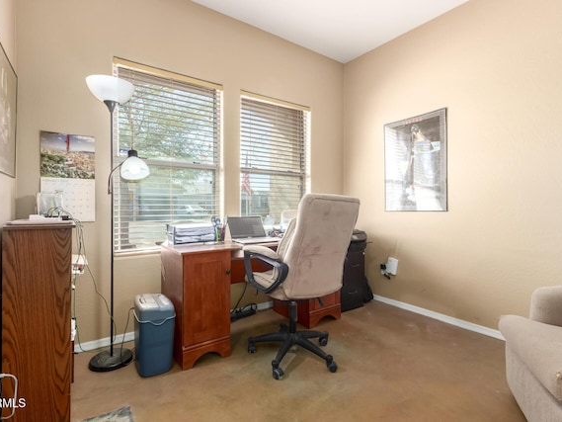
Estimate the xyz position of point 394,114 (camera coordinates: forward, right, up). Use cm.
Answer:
(323, 127, 108)

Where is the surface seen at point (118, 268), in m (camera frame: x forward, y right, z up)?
(2.22, -1.30, -0.46)

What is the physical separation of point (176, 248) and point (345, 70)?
322 cm

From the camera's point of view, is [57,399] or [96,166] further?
[96,166]

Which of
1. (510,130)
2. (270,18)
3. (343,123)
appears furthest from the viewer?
(343,123)

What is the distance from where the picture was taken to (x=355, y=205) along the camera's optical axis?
1974 millimetres

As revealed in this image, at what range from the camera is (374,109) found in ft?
11.3

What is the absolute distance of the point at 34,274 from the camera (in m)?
1.23

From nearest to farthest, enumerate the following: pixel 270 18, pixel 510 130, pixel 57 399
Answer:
pixel 57 399, pixel 510 130, pixel 270 18

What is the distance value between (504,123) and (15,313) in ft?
11.4

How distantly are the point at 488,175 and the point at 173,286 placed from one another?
2.78 metres

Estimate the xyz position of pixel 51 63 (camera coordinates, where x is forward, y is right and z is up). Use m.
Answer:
(1.98, -1.64, 1.05)

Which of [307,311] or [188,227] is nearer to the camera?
[188,227]

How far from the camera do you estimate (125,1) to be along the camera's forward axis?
7.40 feet

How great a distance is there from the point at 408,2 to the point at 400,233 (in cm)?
225

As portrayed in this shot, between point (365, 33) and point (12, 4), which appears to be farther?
point (365, 33)

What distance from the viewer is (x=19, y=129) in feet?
6.16

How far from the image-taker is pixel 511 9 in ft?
7.88

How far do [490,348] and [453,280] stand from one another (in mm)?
642

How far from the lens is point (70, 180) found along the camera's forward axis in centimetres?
202

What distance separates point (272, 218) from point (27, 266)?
223cm

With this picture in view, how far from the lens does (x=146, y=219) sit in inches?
96.0

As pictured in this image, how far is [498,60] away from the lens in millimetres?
2471
